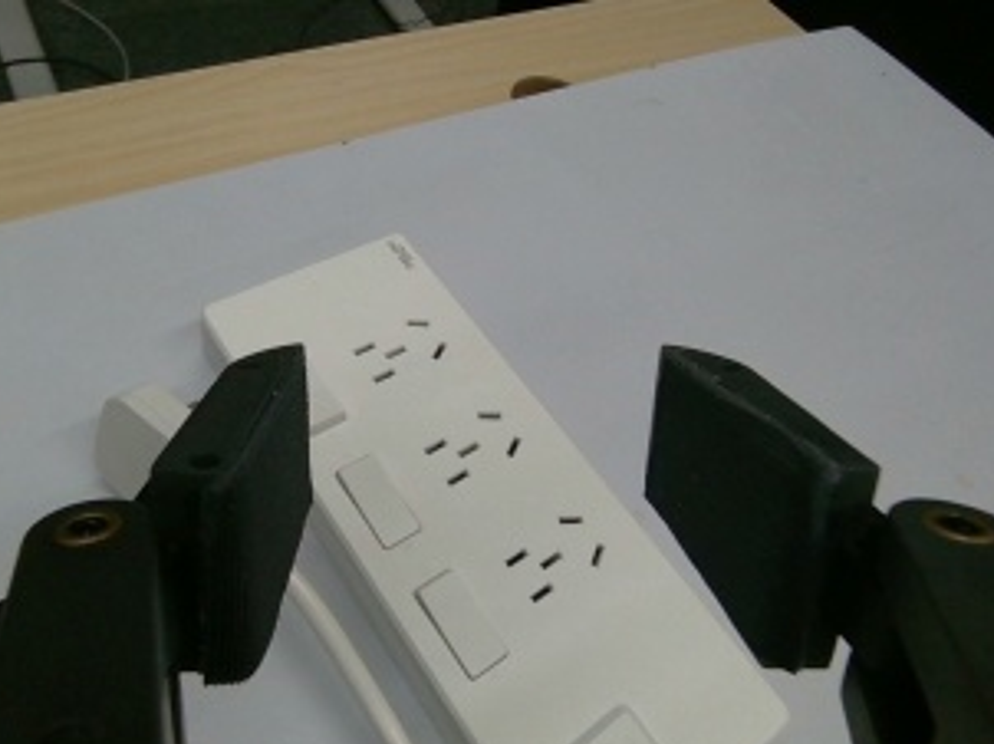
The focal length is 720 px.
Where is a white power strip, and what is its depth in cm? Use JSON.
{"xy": [590, 686], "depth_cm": 20.1}
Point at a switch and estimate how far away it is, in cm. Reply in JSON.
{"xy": [363, 478], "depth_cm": 21.9}
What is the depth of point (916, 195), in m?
0.41
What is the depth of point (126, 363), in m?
0.26
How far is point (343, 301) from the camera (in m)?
0.26
